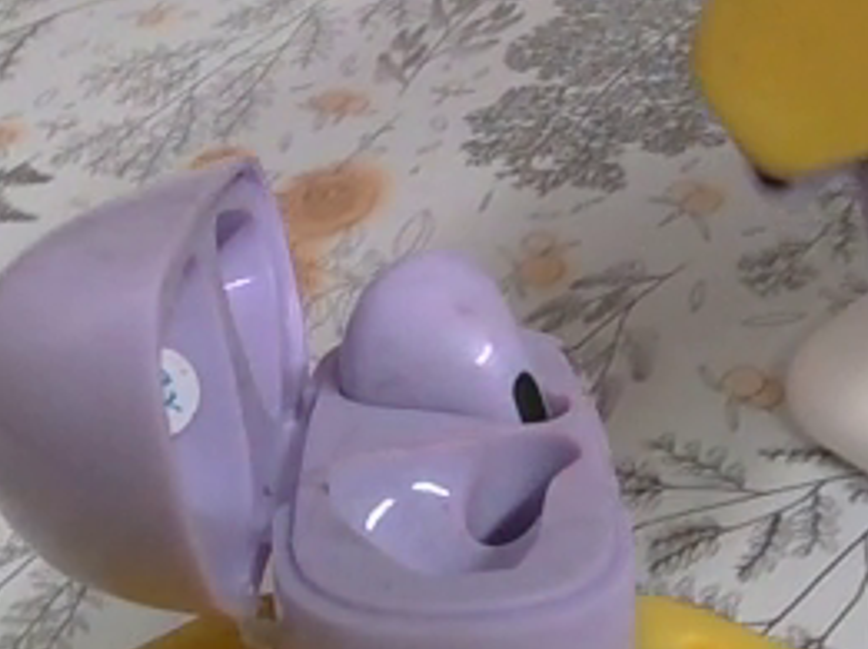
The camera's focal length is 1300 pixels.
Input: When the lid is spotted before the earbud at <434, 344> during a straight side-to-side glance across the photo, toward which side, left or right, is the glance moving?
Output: Right
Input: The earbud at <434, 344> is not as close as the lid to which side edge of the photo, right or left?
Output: Left
